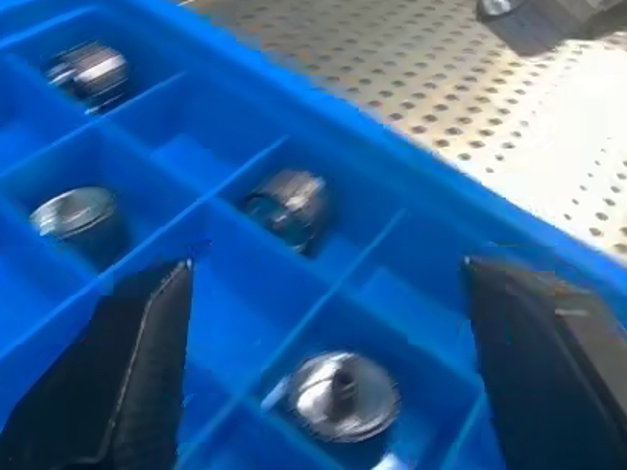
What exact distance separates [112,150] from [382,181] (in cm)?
10.6

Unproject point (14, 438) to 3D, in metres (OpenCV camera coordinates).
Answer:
(-0.032, 0.022, 0.063)

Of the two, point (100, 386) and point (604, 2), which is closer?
point (100, 386)

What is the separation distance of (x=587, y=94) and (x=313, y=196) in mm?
260

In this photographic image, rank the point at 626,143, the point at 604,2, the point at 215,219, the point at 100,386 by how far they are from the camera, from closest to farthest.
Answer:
the point at 100,386, the point at 604,2, the point at 215,219, the point at 626,143

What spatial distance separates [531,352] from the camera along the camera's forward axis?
0.267ft

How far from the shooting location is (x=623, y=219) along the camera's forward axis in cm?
32.7

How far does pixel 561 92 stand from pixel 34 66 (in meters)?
0.321

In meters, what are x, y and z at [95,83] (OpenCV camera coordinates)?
(-0.096, -0.067, 0.258)

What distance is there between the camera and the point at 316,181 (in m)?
0.244

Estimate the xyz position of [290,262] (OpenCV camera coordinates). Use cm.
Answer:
(-0.8, 0.9, 21.2)

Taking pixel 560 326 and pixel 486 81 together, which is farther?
pixel 486 81

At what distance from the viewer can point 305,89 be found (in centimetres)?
24.5

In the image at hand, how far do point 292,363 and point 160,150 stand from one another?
0.391 feet

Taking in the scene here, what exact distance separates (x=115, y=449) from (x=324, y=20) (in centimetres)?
37.9

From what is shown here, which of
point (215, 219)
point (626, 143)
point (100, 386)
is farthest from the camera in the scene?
point (626, 143)

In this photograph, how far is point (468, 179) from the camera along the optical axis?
23.0 cm

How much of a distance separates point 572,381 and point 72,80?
241 mm

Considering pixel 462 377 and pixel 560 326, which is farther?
pixel 462 377

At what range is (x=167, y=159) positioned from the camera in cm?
26.3

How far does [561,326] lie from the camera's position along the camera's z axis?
3.05 inches

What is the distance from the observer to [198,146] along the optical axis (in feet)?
0.892

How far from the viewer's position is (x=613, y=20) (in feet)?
0.606
